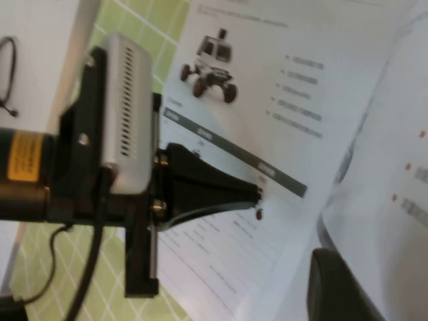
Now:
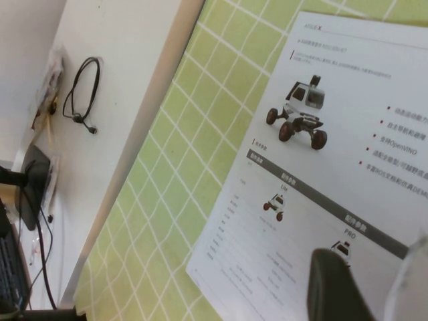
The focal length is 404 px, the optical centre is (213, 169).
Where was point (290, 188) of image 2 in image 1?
[207, 142]
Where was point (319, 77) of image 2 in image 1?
[225, 31]
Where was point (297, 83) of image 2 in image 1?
[206, 37]
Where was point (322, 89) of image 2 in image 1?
[229, 43]
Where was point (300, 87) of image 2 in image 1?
[209, 41]
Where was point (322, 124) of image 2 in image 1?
[231, 77]
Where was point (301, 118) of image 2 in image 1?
[213, 73]
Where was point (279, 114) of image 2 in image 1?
[191, 69]
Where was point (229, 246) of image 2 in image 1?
hidden
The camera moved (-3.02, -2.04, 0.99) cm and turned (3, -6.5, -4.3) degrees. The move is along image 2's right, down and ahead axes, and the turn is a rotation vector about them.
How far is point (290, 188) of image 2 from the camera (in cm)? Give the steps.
In image 1: (207, 142)
Lens distortion: small
Corrected for the turn = (207, 142) rotated by (-3, 6.5, 4.3) degrees = (254, 164)
Parallax in x = 254 − 290 = -36 px
Pixels from centre = 254 − 213 = 41 px
Depth = (focal length × move right − pixels from centre × move ahead) ÷ parallax = (404 × (-3.02) − 41 × 0.99) ÷ (-36) = (-1220.08 − 40.59) ÷ (-36) = -1260.67 ÷ (-36) = 35.0 cm
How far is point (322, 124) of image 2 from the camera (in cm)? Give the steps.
In image 1: (231, 77)
Lens distortion: small
Corrected for the turn = (231, 77) rotated by (-3, 6.5, 4.3) degrees = (283, 101)
Parallax in x = 283 − 322 = -39 px
Pixels from centre = 283 − 213 = 70 px
Depth = (focal length × move right − pixels from centre × move ahead) ÷ parallax = (404 × (-3.02) − 70 × 0.99) ÷ (-39) = (-1220.08 − 69.3) ÷ (-39) = -1289.38 ÷ (-39) = 33.1 cm
